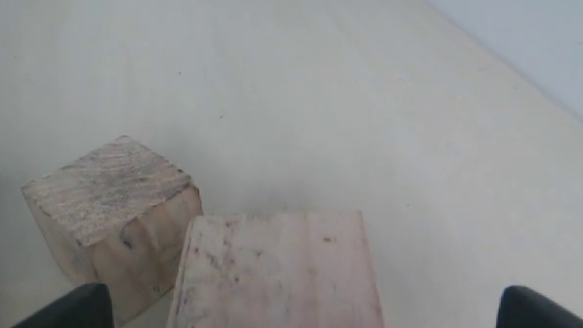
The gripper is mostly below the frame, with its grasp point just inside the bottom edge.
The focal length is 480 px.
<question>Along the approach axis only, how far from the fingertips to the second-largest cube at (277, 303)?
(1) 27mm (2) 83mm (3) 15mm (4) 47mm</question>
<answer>(3)</answer>
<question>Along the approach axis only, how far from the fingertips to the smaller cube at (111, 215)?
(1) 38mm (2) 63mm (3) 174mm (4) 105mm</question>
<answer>(2)</answer>
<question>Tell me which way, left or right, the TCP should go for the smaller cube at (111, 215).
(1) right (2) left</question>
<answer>(2)</answer>
